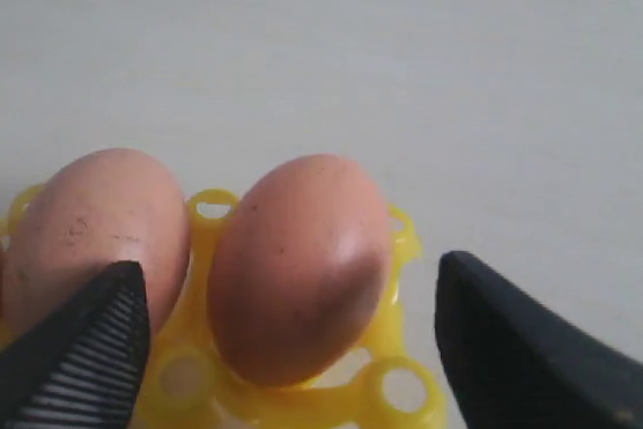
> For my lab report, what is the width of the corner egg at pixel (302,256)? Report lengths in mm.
40
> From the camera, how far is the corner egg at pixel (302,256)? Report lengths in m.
0.122
